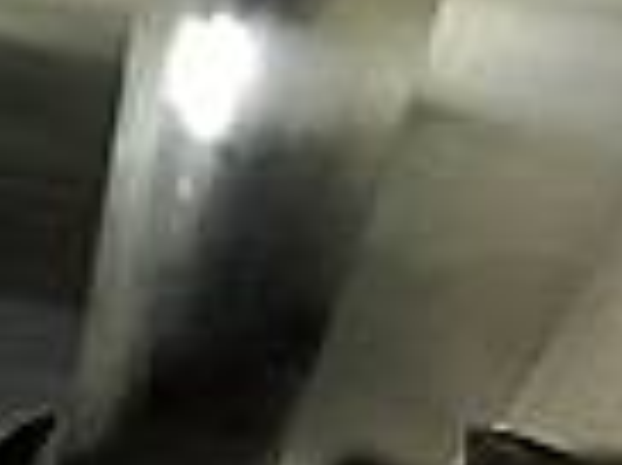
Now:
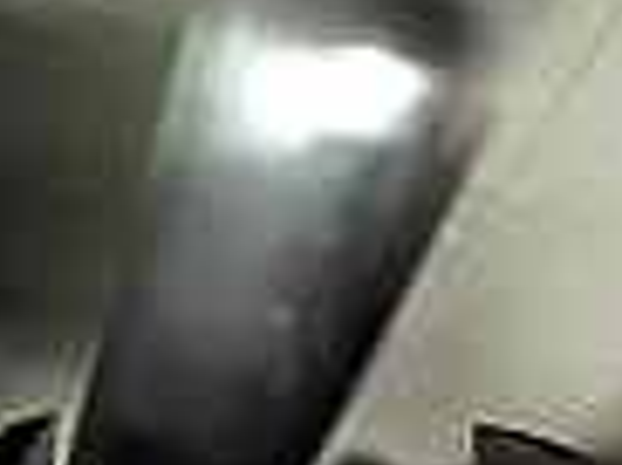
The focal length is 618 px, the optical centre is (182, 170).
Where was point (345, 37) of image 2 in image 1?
moved
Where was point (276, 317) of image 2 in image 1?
moved
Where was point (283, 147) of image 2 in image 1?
moved
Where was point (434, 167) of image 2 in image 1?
on the gripper
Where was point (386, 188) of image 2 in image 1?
moved
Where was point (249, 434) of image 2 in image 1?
on the gripper
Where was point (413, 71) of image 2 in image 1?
moved
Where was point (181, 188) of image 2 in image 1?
moved
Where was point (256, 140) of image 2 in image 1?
moved
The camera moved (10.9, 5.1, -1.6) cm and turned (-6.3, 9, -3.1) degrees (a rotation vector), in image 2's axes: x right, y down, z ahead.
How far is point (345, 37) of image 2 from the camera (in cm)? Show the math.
In image 1: it moved, so can't triangulate
Depth ≈ 7.7 cm
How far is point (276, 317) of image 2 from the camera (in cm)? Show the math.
In image 1: it moved, so can't triangulate
Depth ≈ 9.4 cm
